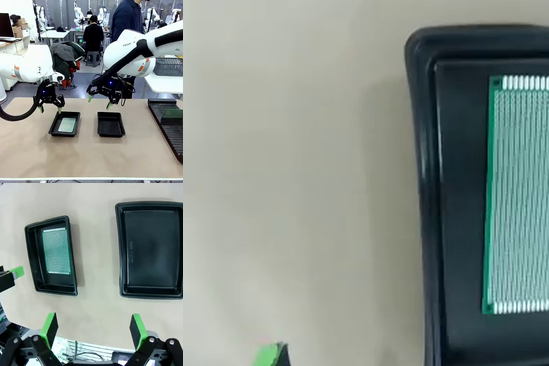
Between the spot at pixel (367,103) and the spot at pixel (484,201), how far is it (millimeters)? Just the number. 71
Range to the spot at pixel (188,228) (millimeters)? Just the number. 243
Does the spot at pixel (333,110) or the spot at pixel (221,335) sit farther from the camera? spot at pixel (221,335)
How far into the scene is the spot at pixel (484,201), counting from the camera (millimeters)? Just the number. 227
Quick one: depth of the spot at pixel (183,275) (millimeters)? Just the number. 251
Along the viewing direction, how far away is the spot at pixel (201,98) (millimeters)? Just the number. 223
